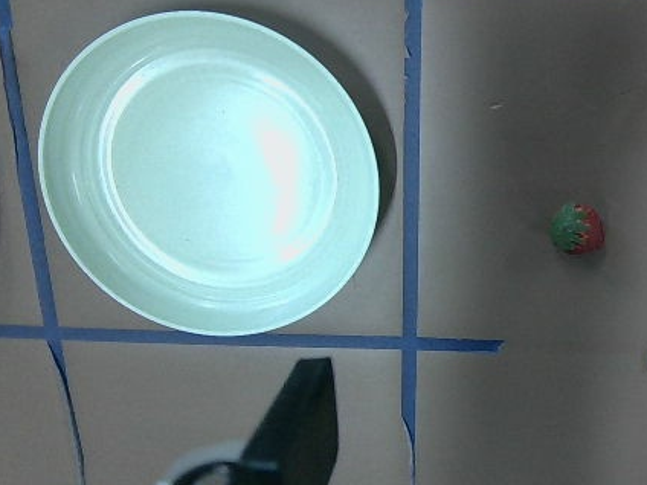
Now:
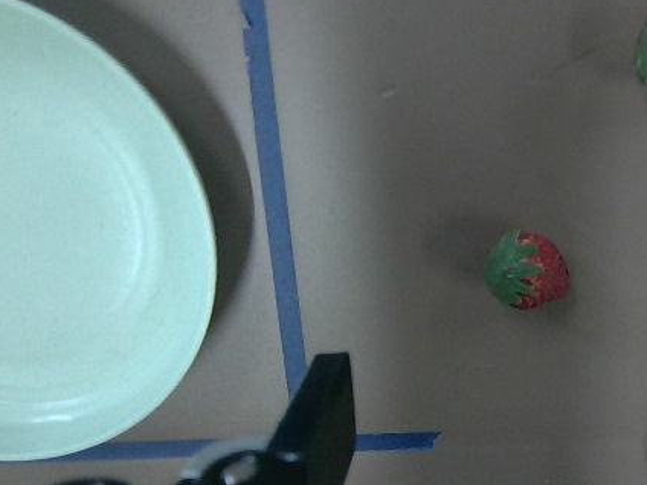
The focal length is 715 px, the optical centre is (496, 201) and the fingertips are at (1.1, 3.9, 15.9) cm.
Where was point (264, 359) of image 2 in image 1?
[389, 281]
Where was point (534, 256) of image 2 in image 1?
[584, 219]
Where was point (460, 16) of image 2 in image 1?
[548, 60]
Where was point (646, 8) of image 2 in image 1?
out of view
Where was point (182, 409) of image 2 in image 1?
[332, 311]
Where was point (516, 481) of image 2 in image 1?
[552, 380]
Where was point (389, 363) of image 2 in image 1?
[474, 289]
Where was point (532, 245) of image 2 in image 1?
[583, 212]
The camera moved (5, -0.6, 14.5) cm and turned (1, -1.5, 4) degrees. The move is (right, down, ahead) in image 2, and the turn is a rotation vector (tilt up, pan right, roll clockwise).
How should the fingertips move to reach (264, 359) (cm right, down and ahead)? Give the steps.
Match in image 1: (389, 281)
Lens distortion: small
With the camera's turn undone = (389, 281) rotated by (-1, 1.5, -4) degrees = (414, 300)
Parallax in x = 414 - 264 = 150 px
Pixels from centre = 414 - 496 = -82 px
Depth = (focal length · move right - pixels from centre · move ahead) / parallax = (715 · 5 - (-82) · 14.5) / 150 = (3575 - (-1189)) / 150 = 4764 / 150 = 31.8 cm
Right of the camera = (x - centre x) · depth / focal length = (264 - 496) · 31.8 / 715 = -10.3 cm
Down from the camera = (y - centre y) · depth / focal length = (359 - 201) · 31.8 / 715 = 7.0 cm
From the fingertips = (right, down, depth) - fingertips = (-10.3, 7.0, 31.8) - (1.1, 3.9, 15.9) = (-11.4, 3.1, 15.9) cm
Would the fingertips close on that exact spot? no
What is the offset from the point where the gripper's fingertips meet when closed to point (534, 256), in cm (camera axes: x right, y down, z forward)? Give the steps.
Match in image 1: (584, 219)
Lens distortion: small
With the camera's turn undone = (584, 219) rotated by (-1, 1.5, -4) degrees = (605, 225)
Parallax in x = 605 - 534 = 71 px
Pixels from centre = 605 - 496 = 109 px
Depth = (focal length · move right - pixels from centre · move ahead) / parallax = (715 · 5 - 109 · 14.5) / 71 = (3575 - 1580.5) / 71 = 1994.5 / 71 = 28.1 cm
Right of the camera = (x - centre x) · depth / focal length = (534 - 496) · 28.1 / 715 = 1.5 cm
Down from the camera = (y - centre y) · depth / focal length = (256 - 201) · 28.1 / 715 = 2.2 cm
From the fingertips = (right, down, depth) - fingertips = (1.5, 2.2, 28.1) - (1.1, 3.9, 15.9) = (0.4, -1.7, 12.2) cm
Would the fingertips close on that exact spot? no
